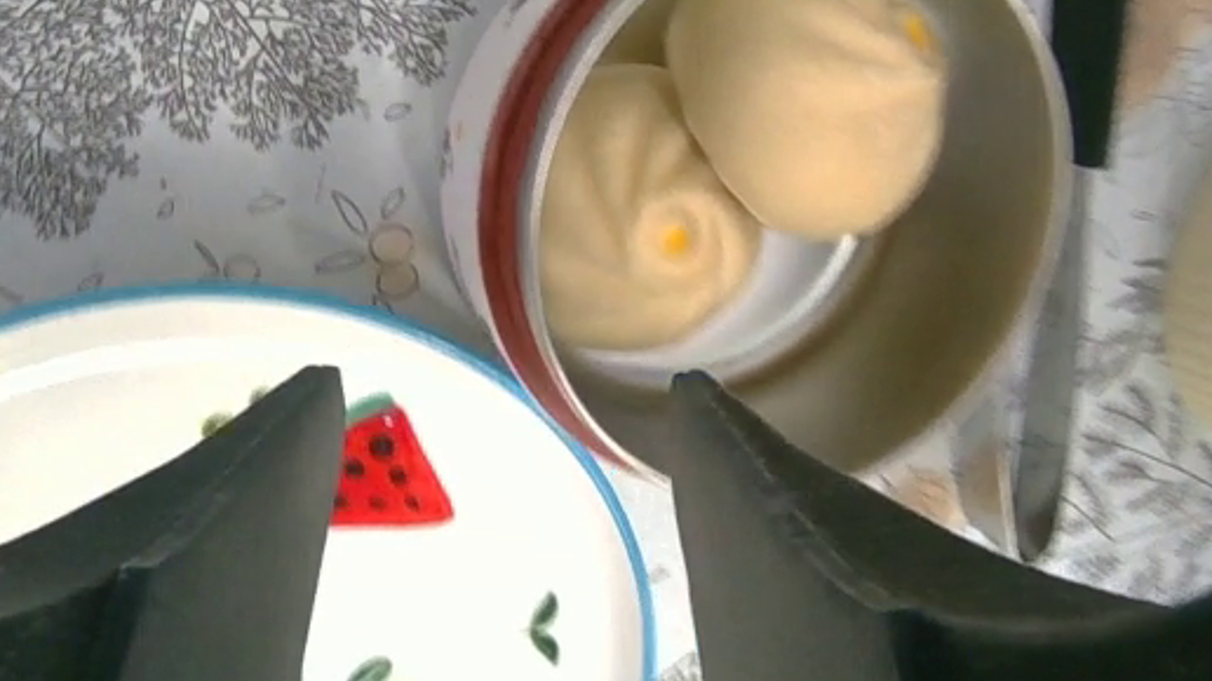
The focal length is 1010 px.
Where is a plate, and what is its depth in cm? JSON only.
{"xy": [477, 661], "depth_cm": 24.0}
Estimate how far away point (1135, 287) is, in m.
0.28
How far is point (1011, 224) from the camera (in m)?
0.20
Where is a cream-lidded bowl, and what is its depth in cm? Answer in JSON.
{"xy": [858, 344], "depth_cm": 22.4}
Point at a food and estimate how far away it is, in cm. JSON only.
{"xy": [651, 236], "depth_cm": 18.5}
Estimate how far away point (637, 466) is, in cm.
18.7
